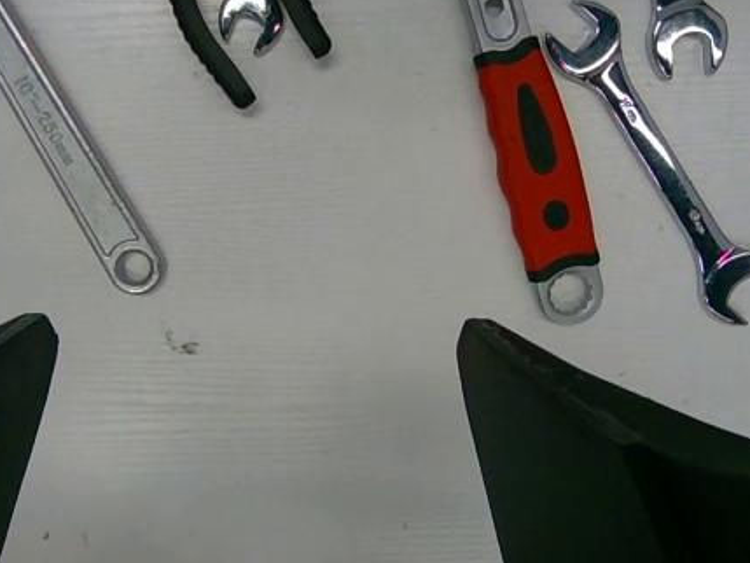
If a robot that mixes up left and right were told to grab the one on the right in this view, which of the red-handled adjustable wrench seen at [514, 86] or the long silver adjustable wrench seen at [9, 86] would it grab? the long silver adjustable wrench
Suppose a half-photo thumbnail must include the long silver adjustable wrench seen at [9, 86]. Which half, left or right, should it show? left
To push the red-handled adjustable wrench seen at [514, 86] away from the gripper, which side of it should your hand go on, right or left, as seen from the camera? left
